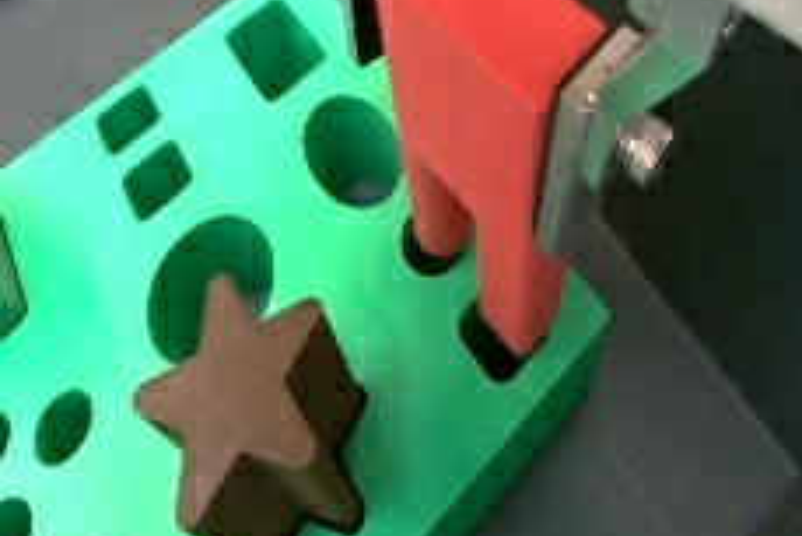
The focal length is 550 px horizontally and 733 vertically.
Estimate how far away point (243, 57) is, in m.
0.295
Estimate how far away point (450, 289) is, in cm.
20.9
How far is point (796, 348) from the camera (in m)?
0.203
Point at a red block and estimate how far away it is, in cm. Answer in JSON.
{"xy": [481, 47], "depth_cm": 11.6}
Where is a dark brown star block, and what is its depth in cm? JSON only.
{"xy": [264, 415], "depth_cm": 14.6}
